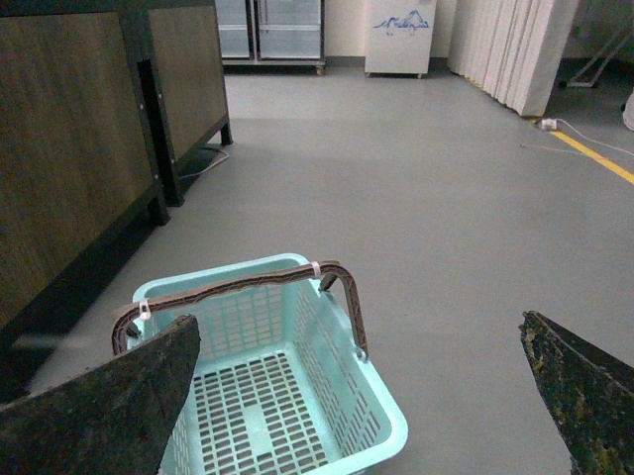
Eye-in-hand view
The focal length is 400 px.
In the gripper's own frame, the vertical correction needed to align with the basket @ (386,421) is 12.3 in down.
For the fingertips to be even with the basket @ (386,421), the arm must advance 7.5 in.
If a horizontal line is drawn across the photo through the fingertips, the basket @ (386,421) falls below it.
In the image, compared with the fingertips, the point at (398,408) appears lower.
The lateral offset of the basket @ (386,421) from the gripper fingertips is 2.6 in right.
